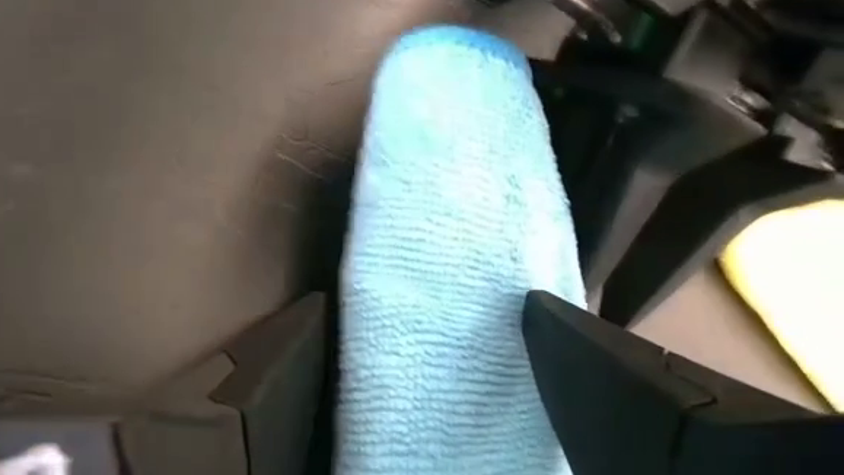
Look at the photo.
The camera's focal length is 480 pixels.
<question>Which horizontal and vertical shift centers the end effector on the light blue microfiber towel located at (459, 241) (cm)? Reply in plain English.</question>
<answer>Needs 0.7 cm to the right and 1.6 cm up to point at the light blue microfiber towel located at (459, 241).</answer>
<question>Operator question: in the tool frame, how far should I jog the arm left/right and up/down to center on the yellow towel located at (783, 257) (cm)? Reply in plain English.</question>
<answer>The sideways and vertical offset from the gripper's axis to the yellow towel located at (783, 257) is 23.5 cm to the right and 6.0 cm down.</answer>
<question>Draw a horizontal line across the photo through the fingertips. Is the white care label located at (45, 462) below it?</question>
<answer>Yes.</answer>
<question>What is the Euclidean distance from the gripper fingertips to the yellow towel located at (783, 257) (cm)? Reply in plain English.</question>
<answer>Estimated at 29.4 cm.</answer>
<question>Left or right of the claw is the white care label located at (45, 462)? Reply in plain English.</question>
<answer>Left.</answer>
